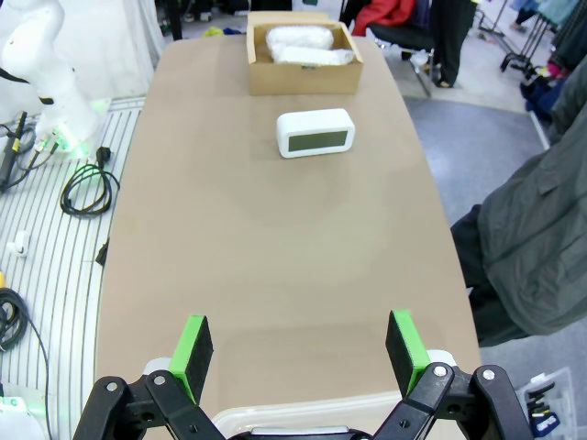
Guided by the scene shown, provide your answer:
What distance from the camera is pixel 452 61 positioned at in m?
1.93

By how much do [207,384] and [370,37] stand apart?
7.397 feet

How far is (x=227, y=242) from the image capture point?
1.721ft

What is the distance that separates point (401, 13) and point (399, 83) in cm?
52.4

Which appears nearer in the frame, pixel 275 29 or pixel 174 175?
pixel 174 175

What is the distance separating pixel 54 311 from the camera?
1.863ft

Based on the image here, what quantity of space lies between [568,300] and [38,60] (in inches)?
46.62

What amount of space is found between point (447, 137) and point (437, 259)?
5.643 ft

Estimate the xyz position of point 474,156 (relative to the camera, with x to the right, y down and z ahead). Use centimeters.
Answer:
(115.3, -45.1, 189.7)

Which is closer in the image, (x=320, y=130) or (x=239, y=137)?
(x=320, y=130)

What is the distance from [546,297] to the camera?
1.711 feet

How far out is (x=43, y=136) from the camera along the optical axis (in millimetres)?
697

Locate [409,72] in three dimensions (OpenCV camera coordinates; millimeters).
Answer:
(869, -1162, 2242)

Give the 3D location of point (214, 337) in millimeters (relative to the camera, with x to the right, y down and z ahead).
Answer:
(-114, 158, 451)

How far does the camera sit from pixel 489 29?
110.95 inches

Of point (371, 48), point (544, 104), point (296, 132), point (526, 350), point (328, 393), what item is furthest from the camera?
point (544, 104)

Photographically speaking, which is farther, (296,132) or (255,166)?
(255,166)

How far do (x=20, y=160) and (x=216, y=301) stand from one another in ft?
2.65

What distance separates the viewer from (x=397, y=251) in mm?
534

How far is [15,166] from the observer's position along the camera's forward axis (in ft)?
2.40

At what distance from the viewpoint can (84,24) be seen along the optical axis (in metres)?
1.33

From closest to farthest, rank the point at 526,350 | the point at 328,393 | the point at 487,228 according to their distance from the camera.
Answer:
the point at 328,393 → the point at 487,228 → the point at 526,350

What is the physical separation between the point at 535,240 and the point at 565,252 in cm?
7.5
